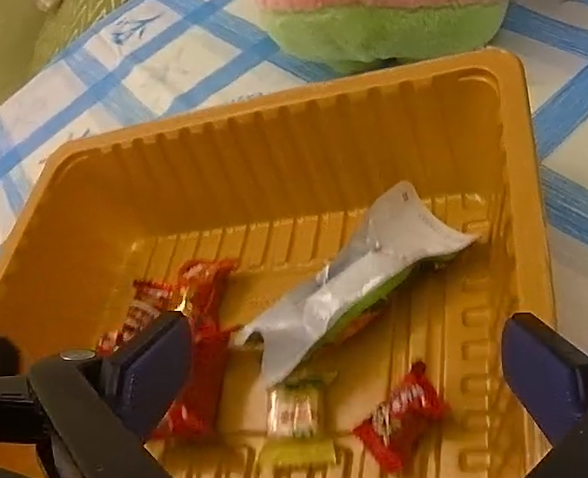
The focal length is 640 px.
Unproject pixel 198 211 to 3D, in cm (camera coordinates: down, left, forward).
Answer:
(-1.5, 5.4, 36.9)

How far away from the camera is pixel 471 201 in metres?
0.31

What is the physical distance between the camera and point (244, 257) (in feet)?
1.16

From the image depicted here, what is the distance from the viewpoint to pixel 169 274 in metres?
0.37

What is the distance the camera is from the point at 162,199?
0.37 m

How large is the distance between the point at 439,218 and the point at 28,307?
0.721 ft

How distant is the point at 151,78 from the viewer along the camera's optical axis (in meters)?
0.52

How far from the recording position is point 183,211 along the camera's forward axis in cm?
37.3

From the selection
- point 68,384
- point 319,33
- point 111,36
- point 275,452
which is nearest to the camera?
point 68,384

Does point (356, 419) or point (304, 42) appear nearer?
point (356, 419)

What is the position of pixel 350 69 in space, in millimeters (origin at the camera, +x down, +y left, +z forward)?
(-109, -36, 408)

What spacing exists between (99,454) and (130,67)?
529 millimetres

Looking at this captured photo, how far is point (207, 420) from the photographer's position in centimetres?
28.0

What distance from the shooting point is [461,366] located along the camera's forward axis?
0.26 meters

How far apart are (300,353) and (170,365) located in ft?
0.50

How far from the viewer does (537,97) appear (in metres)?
0.35

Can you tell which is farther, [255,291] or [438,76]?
[255,291]

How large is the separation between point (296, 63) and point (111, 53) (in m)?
0.22

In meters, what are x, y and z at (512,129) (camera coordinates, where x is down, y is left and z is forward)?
(-0.043, -0.086, 0.245)

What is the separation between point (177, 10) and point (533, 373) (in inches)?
22.10

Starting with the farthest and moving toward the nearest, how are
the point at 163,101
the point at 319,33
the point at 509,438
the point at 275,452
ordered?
the point at 163,101, the point at 319,33, the point at 275,452, the point at 509,438

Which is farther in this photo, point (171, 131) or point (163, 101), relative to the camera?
point (163, 101)
